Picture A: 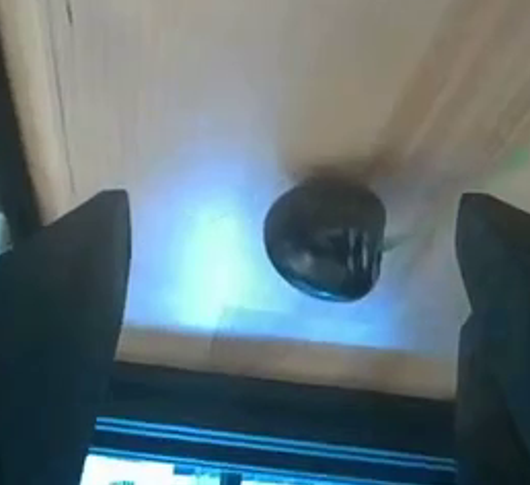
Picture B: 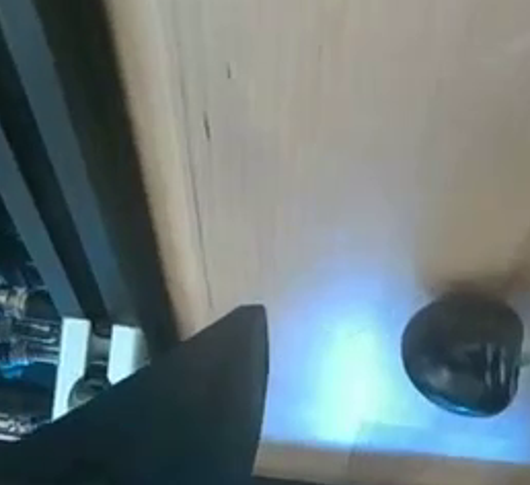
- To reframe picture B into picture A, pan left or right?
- Right
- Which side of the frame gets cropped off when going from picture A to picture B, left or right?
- Right
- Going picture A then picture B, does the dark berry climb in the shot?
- No
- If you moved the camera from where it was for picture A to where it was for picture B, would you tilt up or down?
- Up
